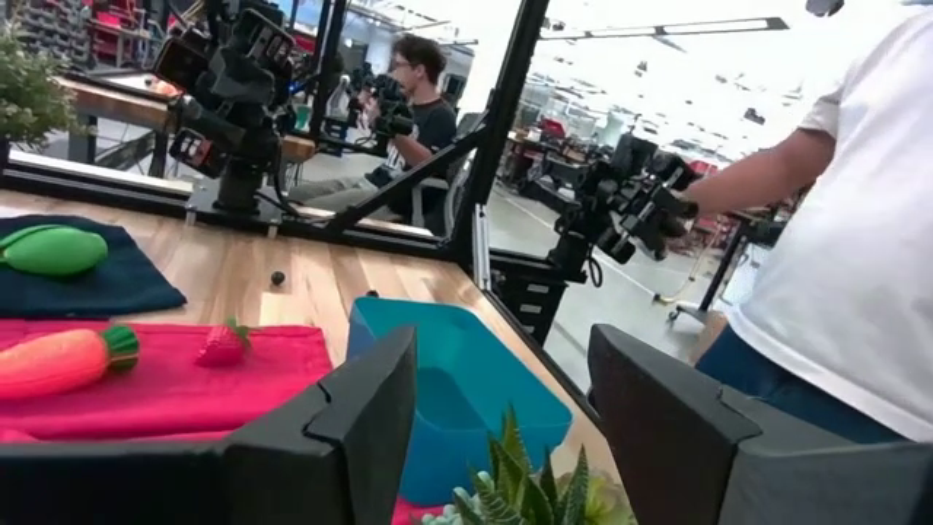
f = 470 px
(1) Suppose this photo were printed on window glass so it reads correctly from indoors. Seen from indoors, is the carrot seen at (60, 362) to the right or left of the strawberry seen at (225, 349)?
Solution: left
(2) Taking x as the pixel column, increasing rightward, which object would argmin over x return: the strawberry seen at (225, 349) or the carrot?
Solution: the carrot
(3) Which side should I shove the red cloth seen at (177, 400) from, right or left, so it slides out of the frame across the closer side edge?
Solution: right
